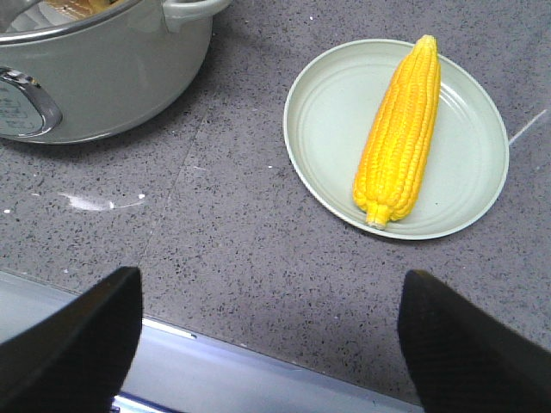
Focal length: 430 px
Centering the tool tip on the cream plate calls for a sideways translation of 6cm to the right.
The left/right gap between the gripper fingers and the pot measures 12cm to the left.
